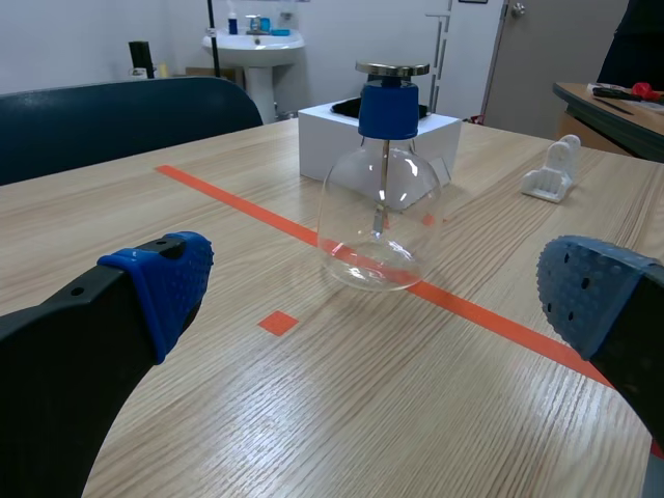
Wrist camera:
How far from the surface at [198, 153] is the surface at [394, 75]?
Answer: ~39.2 cm
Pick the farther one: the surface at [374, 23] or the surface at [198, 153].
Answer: The surface at [374, 23]
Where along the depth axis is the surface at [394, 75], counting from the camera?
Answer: ~24.0 cm
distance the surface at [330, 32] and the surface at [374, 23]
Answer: ~26.4 cm
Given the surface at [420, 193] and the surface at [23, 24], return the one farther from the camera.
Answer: The surface at [23, 24]
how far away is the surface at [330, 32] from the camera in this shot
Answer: ~244.1 cm
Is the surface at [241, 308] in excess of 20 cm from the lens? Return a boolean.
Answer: True
